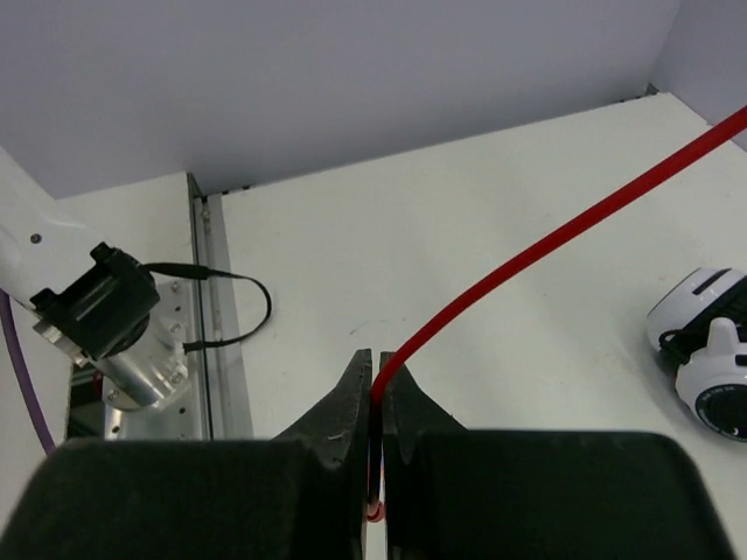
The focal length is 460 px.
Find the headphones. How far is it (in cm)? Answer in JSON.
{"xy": [696, 327], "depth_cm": 36.9}
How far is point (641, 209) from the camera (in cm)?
55.7
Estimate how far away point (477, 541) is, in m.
0.030
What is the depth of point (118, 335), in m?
0.338
